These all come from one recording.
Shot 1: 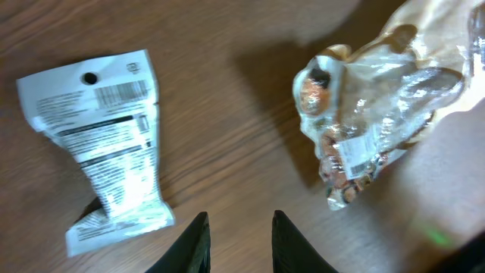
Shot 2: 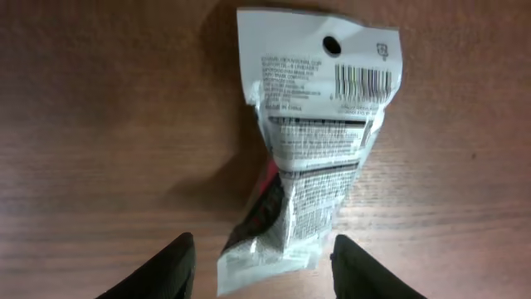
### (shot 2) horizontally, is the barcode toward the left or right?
right

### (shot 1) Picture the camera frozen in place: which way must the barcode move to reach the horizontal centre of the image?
right

